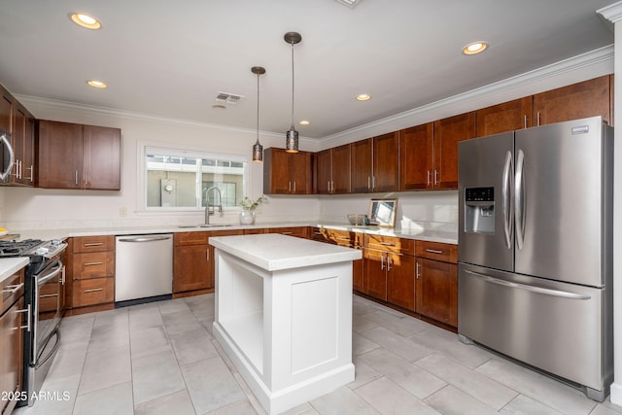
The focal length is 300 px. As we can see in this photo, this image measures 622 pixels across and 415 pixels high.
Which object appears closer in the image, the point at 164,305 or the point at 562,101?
the point at 562,101

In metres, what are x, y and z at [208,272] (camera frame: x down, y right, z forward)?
(0.90, -1.41, 4.17)

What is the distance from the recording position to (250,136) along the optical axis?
511cm

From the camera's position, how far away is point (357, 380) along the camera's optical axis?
214 cm

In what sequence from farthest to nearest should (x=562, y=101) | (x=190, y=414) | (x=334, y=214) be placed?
(x=334, y=214)
(x=562, y=101)
(x=190, y=414)

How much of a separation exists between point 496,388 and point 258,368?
5.32 feet

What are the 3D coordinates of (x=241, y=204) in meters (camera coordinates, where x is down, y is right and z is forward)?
(-0.05, -1.16, 5.07)

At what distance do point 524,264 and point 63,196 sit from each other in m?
4.92

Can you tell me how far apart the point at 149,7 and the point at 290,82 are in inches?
56.0

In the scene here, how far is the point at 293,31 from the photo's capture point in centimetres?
217

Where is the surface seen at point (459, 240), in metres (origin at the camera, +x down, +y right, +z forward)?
(0.30, 1.34, 2.75)

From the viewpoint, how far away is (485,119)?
9.37 ft

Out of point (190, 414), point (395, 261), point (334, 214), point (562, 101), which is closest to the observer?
point (190, 414)

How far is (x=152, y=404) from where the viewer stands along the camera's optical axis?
1888mm

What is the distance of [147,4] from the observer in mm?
1871

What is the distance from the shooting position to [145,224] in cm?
427

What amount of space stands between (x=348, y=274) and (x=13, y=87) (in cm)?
401

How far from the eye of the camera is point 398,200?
4.25m

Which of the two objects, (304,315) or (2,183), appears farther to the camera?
(2,183)

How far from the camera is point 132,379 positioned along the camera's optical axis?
7.09 ft

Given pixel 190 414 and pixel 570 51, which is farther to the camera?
pixel 570 51

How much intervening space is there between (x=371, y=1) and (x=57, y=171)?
12.3 ft

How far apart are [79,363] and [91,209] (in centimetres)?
222
